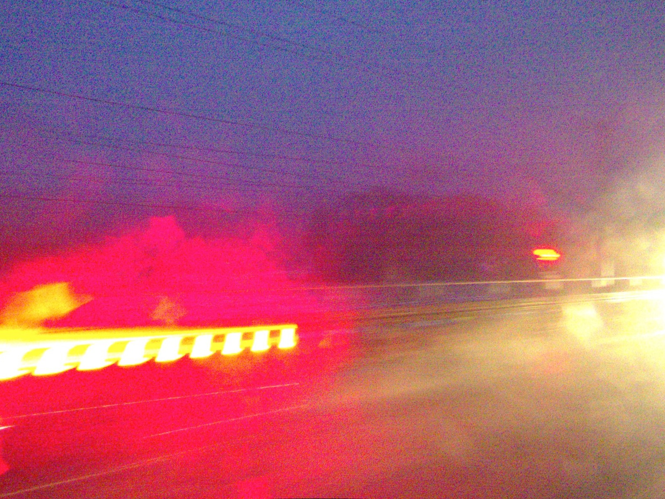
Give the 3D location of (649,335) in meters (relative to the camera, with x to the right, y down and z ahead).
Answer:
(6.20, 1.62, 8.18)

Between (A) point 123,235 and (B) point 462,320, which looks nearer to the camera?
(A) point 123,235

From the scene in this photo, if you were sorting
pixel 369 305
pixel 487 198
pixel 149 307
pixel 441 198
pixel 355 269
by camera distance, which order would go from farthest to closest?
1. pixel 355 269
2. pixel 441 198
3. pixel 487 198
4. pixel 369 305
5. pixel 149 307

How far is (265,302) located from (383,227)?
22414 millimetres

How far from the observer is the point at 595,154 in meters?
14.8

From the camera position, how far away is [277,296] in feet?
8.17

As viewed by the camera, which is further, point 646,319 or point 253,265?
point 646,319

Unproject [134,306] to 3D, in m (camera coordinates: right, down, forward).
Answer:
(-1.23, 0.34, 2.50)

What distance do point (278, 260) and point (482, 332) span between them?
691 cm

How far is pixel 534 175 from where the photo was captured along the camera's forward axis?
54.1ft

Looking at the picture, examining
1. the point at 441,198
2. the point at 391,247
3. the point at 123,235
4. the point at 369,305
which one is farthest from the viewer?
the point at 391,247

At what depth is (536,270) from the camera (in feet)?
42.0

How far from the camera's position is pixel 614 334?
27.0 ft

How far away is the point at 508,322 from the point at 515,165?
957 cm

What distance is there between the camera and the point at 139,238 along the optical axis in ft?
7.38

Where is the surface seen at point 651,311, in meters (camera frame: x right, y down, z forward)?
(8.95, 1.68, 11.76)

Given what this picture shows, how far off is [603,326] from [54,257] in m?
11.4

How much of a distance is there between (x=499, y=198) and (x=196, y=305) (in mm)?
17688

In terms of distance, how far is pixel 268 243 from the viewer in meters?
2.69

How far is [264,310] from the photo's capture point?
2447 millimetres

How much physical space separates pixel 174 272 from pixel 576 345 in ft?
24.2

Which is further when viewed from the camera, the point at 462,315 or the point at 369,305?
the point at 462,315

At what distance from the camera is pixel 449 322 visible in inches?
358
